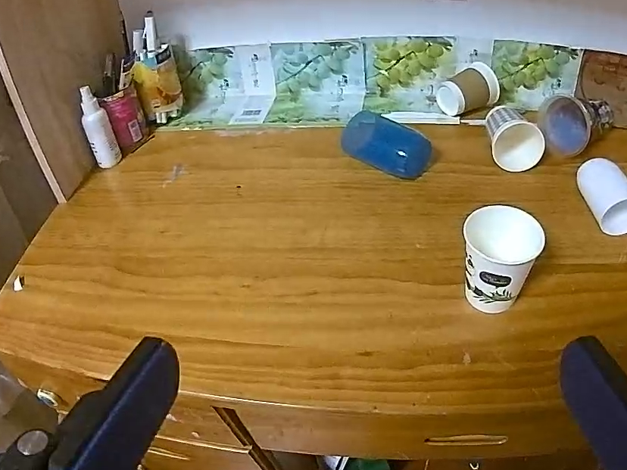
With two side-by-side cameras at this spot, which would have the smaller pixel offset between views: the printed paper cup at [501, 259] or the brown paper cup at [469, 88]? The brown paper cup
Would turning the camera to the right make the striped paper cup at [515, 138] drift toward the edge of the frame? No
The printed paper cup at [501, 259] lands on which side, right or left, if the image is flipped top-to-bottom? Right
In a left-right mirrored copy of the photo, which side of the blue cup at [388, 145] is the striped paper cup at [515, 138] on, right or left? Left
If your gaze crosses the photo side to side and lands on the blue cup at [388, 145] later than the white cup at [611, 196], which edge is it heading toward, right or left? Left
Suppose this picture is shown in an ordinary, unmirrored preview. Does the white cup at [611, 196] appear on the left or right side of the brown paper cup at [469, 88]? Right
